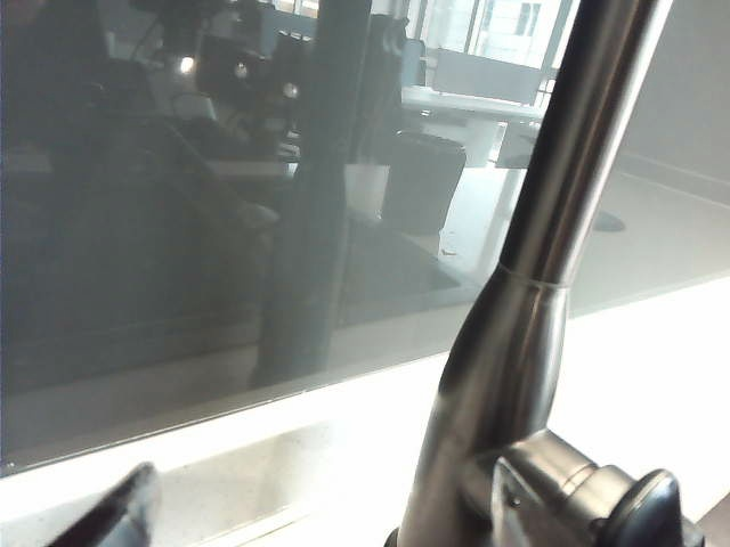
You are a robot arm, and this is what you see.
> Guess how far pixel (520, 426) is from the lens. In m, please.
0.175 m
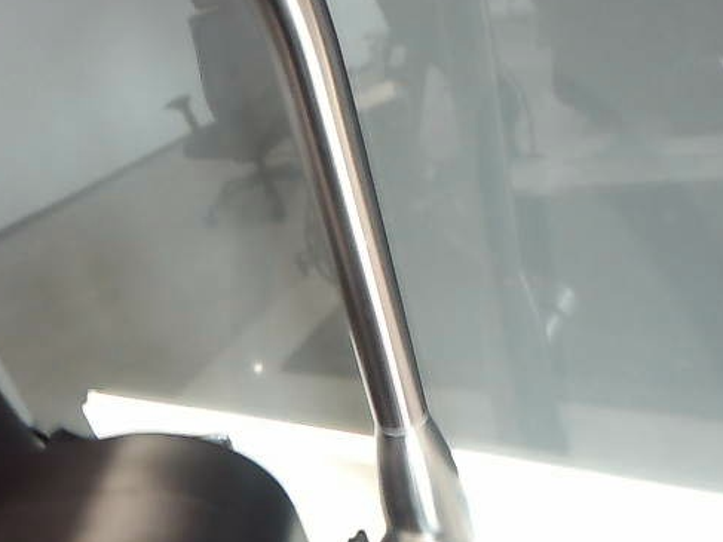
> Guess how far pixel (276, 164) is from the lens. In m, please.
0.339 m
